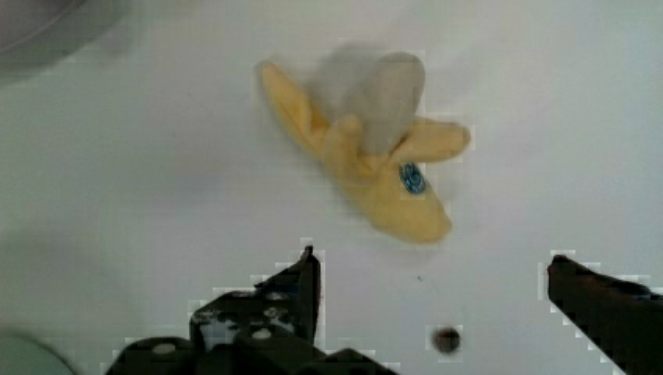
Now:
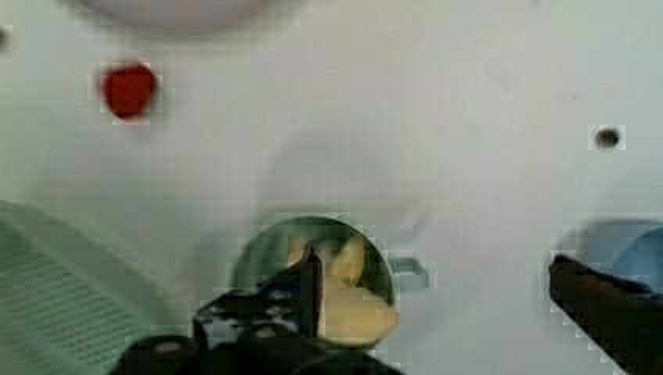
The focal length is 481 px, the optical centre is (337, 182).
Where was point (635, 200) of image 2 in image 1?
out of view
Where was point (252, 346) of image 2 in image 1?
on the gripper
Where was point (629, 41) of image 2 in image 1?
out of view
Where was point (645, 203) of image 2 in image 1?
out of view
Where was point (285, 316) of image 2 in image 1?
on the gripper
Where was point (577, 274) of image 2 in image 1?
on the gripper
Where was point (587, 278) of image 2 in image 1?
on the gripper
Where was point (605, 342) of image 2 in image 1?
on the gripper
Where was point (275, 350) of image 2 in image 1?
on the gripper
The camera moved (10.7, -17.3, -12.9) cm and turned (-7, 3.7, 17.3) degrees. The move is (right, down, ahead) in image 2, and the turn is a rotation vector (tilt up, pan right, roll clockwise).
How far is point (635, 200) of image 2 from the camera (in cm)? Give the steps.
In image 1: out of view, so can't triangulate
Estimated depth ~ 38.8 cm
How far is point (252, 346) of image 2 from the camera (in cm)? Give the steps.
In image 1: it moves with the camera, so can't triangulate
Estimated depth ~ 9.6 cm
